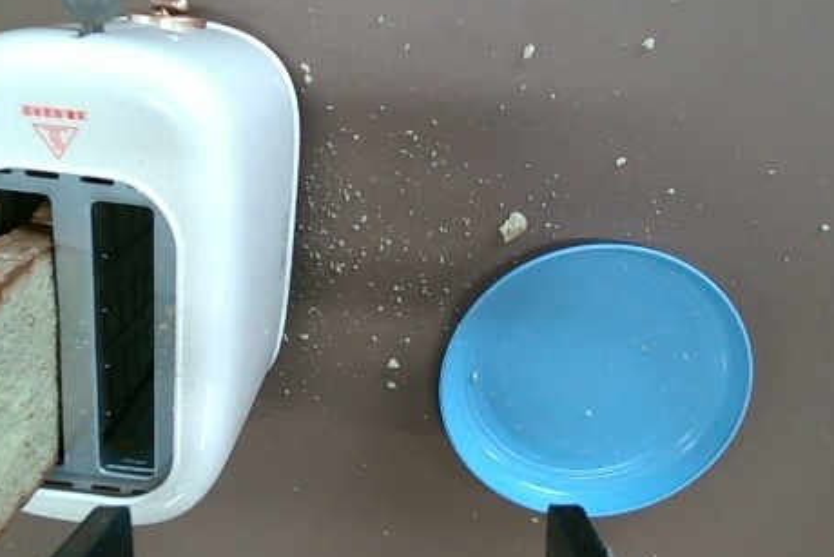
### Relative to the gripper, how far over to the left or right is the blue plate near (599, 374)?
0.151 m right

### Tell me how to nudge the arm so it's aiming right at the white toaster.
0.053 m left; 0.083 m up

### How far forward is the blue plate, measured from the fingertips along where the gripper points?
0.299 m

### Distance the end effector must still advance to draw even with the white toaster?
0.122 m

